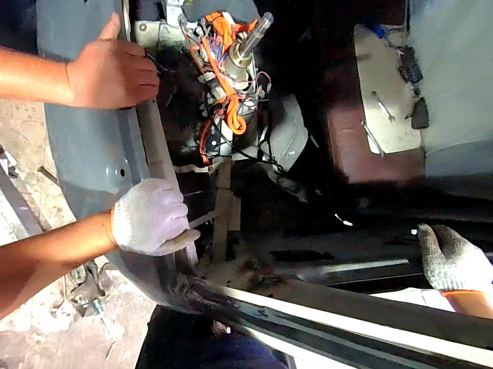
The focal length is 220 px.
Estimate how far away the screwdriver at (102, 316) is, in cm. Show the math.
Opposite edges: (95, 299), (110, 337)
Real size across the view ≈ 24.3 cm
Size in the image = √((110 - 95)² + (337 - 299)²) = 41 px
Depth = focal length × real size / size in the image = 220 × 24.3 / 41 = 130.4 cm
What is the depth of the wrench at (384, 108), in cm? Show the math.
Opposite edges: (371, 91), (393, 121)
Real size across the view ≈ 13.9 cm
Size in the image = √((393 - 371)² + (121 - 91)²) = 37 px
Depth = focal length × real size / size in the image = 220 × 13.9 / 37 = 82.6 cm
